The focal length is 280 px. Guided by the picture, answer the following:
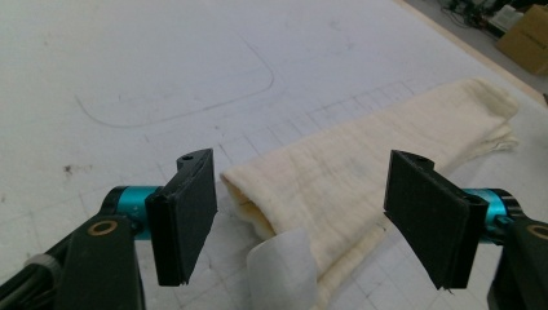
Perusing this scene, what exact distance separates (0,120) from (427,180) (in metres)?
0.209

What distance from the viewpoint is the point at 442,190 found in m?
0.075

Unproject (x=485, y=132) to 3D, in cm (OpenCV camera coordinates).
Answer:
(18.7, -2.0, 24.7)

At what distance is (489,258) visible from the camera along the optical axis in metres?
0.184

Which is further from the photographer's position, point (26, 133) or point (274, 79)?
point (274, 79)

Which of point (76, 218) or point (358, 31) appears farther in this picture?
point (358, 31)

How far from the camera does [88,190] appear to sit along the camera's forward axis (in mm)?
142

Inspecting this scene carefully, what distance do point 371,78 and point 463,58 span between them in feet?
0.667

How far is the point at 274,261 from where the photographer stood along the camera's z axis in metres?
0.114

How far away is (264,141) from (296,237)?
89mm

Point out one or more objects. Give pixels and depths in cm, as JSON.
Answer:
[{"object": "small white tag", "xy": [281, 268], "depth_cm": 11.3}]

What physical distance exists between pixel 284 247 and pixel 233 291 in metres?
0.039

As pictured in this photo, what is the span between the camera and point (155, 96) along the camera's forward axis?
7.64 inches

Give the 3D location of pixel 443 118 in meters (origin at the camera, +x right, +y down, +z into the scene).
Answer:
(0.145, -0.032, 0.238)

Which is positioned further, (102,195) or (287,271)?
(102,195)

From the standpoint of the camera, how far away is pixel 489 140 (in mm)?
262

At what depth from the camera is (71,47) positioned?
0.201m

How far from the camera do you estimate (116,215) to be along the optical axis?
0.245 ft
